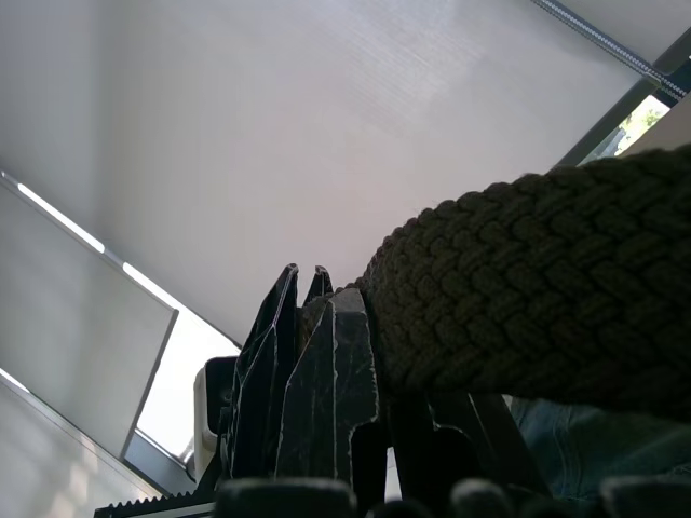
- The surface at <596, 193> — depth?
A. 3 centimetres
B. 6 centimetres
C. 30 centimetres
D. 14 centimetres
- B
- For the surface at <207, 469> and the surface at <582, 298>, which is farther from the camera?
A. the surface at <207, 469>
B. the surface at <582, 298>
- A
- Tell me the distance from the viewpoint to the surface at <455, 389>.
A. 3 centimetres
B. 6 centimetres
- B
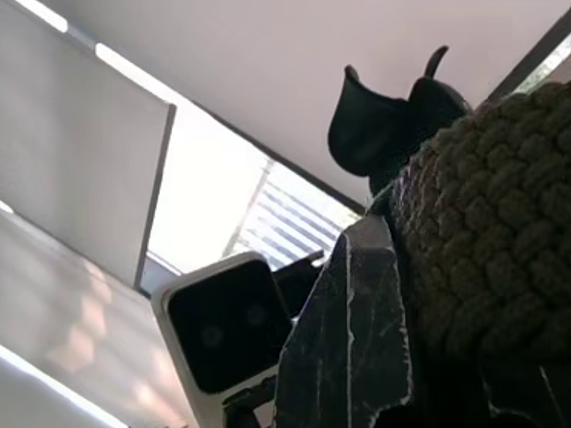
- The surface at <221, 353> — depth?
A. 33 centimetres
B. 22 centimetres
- B
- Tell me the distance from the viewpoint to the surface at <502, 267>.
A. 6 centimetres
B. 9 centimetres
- A
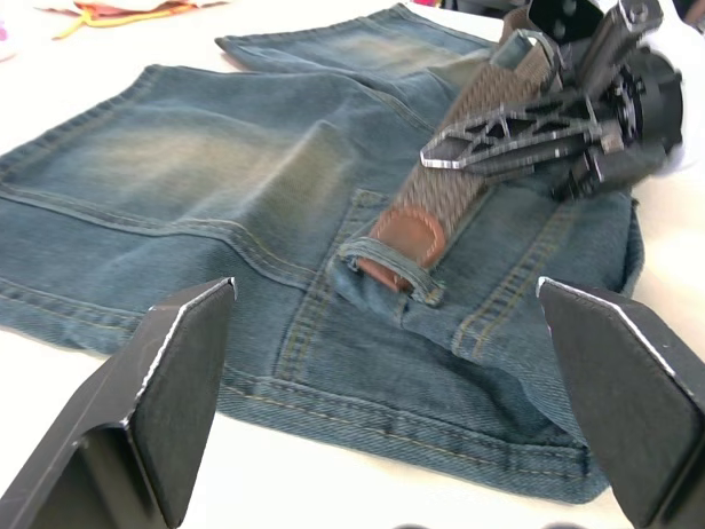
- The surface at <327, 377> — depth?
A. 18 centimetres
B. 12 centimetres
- A
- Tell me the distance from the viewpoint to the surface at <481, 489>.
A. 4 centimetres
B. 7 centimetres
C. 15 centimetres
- C
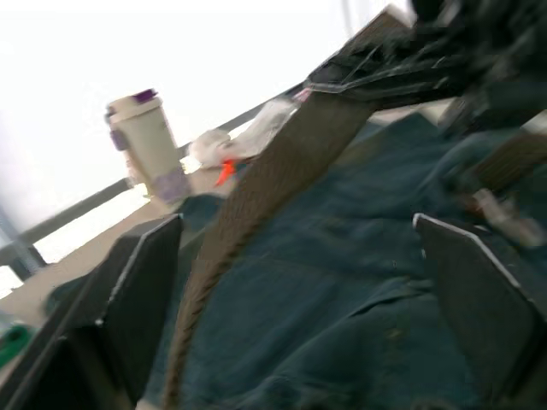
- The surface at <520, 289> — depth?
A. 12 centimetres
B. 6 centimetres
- B
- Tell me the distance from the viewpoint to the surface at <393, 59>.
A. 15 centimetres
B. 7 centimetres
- A
